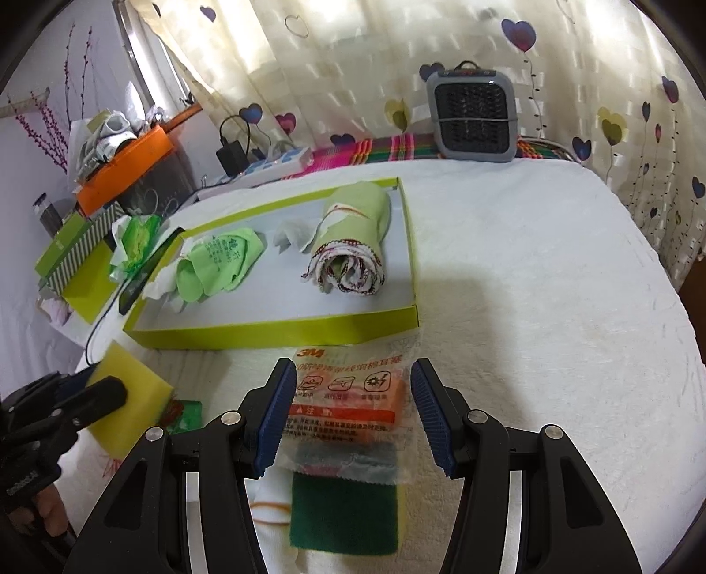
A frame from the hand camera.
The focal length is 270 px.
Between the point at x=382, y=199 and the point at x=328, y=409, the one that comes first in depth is the point at x=328, y=409.
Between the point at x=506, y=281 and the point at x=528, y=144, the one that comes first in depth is the point at x=506, y=281.
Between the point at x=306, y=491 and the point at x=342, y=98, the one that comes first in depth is the point at x=306, y=491.
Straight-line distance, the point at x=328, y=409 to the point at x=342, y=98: 49.5 cm.
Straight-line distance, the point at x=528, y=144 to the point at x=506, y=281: 36.1 cm.
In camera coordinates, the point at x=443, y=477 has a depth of 10.8 cm.
